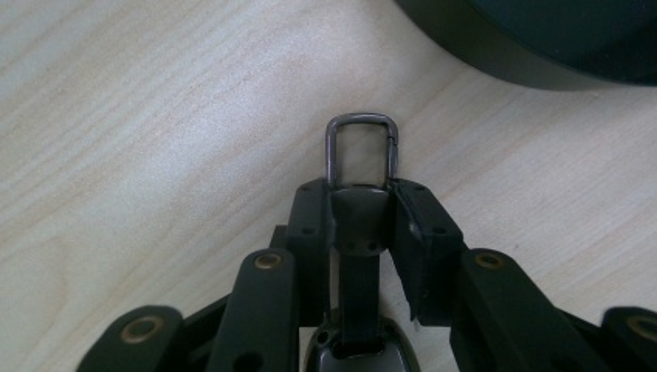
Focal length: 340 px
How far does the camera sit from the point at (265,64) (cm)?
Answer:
The point at (265,64) sits about 9.8 centimeters away.
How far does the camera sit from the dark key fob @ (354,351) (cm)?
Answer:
The dark key fob @ (354,351) sits about 8.8 centimeters away.
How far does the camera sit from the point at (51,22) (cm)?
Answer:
The point at (51,22) sits about 9.3 centimeters away.
